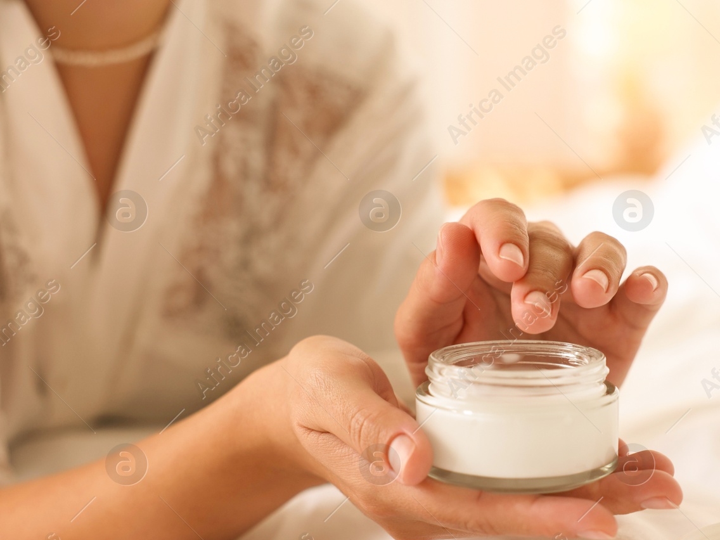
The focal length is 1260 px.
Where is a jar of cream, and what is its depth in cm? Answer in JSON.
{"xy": [520, 416], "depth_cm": 41.6}
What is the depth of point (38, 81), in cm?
61.1
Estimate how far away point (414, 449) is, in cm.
41.3
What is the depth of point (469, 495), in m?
0.42
